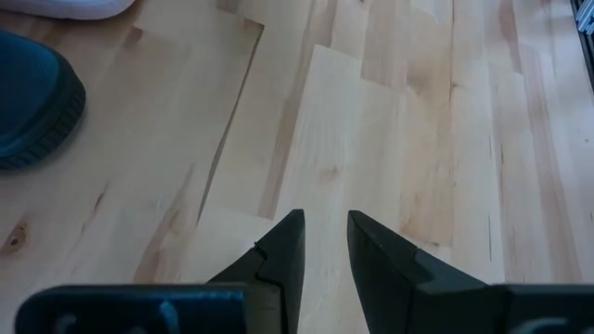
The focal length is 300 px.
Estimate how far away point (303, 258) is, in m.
0.093
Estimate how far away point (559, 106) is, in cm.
31.1
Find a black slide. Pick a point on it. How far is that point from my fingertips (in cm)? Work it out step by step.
Where the fingertips would meet: pixel (327, 222), depth: about 11.0 cm
Black slide: pixel (42, 89), depth: about 15.3 cm
Ahead = object depth - fingertip depth = 15.3 - 11.0 = 4.3 cm
Right of the fingertips: about -14.2 cm
Down from the fingertips: about -6.0 cm
Straight-line distance = sqrt(ahead^2 + right^2 + down^2) = sqrt(4.3^2 + (-14.2)^2 + (-6.0)^2) = 16.0 cm
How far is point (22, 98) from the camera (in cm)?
14.9
